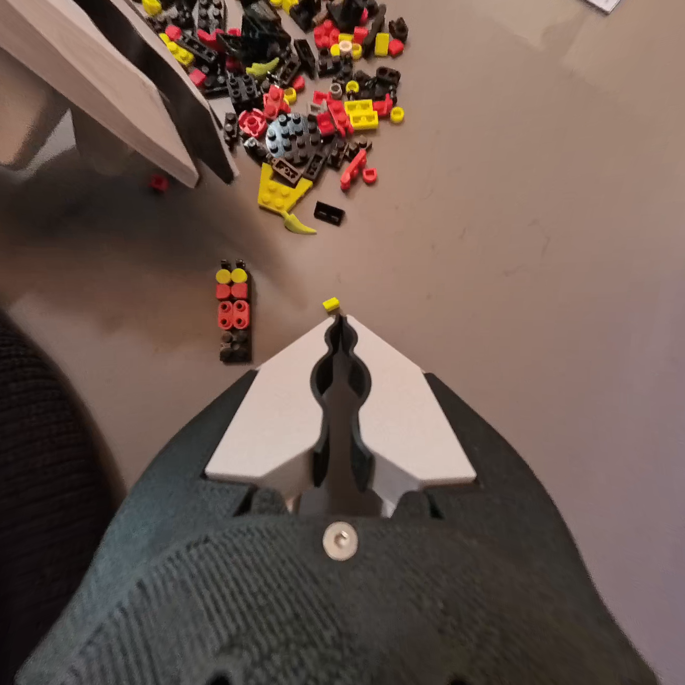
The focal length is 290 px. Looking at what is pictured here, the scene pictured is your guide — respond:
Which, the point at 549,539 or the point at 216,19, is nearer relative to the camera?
the point at 549,539

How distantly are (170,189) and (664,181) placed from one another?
0.929ft

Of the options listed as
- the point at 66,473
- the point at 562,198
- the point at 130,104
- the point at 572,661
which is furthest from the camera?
the point at 562,198

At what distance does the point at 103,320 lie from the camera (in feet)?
0.525

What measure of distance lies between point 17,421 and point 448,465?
18.6 cm

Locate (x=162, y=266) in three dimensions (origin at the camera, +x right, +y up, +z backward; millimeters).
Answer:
(-102, 43, -163)

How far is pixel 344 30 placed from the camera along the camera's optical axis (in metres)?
0.176

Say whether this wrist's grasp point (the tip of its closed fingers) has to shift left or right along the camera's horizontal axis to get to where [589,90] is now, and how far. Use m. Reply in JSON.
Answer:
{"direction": "right", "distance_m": 0.147}

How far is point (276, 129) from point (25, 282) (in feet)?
0.552

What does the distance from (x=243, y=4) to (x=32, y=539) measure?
30.6cm

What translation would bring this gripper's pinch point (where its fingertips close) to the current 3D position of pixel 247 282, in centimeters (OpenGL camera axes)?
(-5.2, 1.9, -0.5)

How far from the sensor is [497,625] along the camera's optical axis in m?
0.041

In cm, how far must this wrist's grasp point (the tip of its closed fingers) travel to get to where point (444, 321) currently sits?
5.6

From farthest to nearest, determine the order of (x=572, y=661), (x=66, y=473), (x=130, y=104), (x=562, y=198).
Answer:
(x=562, y=198) > (x=66, y=473) > (x=130, y=104) > (x=572, y=661)

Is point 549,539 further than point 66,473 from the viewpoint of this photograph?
No

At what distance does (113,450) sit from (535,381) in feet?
0.738

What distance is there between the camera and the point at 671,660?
0.436 ft

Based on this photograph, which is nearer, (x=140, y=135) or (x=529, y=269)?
(x=140, y=135)

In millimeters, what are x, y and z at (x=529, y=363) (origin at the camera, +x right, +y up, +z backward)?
(99, -11, -153)

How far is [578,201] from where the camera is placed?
0.163 meters

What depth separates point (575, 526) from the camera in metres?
0.142

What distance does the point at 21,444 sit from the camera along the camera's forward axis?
0.424 ft

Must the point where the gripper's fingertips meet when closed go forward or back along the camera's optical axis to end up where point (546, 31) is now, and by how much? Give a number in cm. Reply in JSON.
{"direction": "forward", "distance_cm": 2.3}

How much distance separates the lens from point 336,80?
170 mm

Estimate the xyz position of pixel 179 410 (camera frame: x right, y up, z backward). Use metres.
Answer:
(-0.087, -0.036, -0.153)

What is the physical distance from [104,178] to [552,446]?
11.45 inches

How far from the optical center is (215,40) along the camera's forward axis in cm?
16.7
